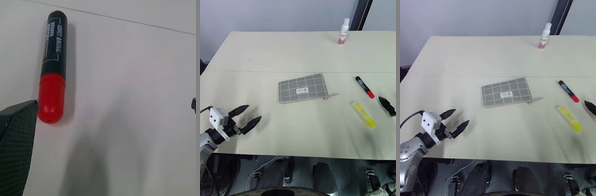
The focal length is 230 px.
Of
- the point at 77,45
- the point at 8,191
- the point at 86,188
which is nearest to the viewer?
the point at 8,191

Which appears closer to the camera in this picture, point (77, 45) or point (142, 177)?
point (142, 177)

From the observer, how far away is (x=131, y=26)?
0.238 meters

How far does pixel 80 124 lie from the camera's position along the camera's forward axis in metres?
0.156

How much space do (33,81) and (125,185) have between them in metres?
0.101

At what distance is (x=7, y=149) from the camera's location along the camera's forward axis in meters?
0.067

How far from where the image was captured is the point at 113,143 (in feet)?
0.483

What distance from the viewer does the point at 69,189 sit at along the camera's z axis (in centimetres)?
12.7

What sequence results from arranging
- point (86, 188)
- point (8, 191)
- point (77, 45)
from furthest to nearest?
1. point (77, 45)
2. point (86, 188)
3. point (8, 191)

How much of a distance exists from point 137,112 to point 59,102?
0.057 metres

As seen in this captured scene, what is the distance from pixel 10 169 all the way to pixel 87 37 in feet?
0.561

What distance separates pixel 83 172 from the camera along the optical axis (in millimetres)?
134

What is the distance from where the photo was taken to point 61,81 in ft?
0.509

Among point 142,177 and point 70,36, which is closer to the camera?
point 142,177

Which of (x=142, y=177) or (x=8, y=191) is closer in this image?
(x=8, y=191)

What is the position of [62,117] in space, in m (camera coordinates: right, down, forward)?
(-0.025, 0.014, 0.160)

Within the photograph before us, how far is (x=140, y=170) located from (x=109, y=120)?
0.040 meters

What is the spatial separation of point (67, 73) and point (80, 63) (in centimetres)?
1.5

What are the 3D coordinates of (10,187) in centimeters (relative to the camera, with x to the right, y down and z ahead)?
(-2.7, 2.7, 6.8)

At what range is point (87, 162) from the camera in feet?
0.452

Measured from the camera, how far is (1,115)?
73 mm

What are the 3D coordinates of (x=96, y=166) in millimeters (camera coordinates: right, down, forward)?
(-1, 42, 137)

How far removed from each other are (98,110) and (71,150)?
36 millimetres
